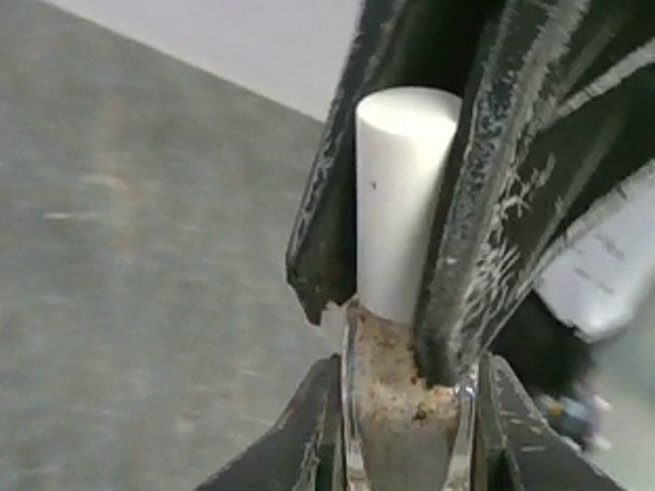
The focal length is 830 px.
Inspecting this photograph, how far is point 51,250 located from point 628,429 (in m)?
0.502

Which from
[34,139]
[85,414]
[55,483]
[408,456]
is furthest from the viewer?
[34,139]

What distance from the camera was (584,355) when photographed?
0.577 meters

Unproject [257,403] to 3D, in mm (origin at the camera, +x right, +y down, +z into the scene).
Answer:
(-50, 115, 605)

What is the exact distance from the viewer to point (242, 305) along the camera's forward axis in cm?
65.5

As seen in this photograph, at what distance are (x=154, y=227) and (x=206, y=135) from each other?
125 mm

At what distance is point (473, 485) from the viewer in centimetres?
13.1

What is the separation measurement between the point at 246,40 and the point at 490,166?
0.775 metres

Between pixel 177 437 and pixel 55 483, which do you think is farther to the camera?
pixel 177 437

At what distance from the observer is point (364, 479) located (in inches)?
5.03

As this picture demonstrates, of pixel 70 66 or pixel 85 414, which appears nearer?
pixel 85 414

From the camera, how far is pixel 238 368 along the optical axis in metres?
0.618

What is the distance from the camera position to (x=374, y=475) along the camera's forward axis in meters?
0.126

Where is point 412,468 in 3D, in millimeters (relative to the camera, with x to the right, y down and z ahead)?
(13, 34, 125)

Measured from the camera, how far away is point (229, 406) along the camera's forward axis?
0.596 m

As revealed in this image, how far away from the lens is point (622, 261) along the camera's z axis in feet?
1.709

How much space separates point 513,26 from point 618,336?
73.0 centimetres

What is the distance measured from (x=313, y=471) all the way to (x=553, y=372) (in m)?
0.517

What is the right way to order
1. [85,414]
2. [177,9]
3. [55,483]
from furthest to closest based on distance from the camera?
[177,9] > [85,414] > [55,483]

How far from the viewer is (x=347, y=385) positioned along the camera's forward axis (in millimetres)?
125

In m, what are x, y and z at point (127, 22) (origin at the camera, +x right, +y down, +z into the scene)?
(-0.191, -0.215, 0.826)
